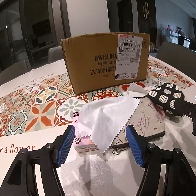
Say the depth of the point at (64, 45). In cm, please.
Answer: About 17.9 cm
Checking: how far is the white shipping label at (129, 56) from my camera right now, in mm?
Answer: About 231 mm
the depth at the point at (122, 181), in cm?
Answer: About 9.7 cm
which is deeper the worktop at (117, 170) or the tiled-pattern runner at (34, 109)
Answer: The tiled-pattern runner
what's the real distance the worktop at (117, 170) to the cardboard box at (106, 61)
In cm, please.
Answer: About 22.6 cm
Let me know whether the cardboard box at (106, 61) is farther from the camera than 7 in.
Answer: Yes
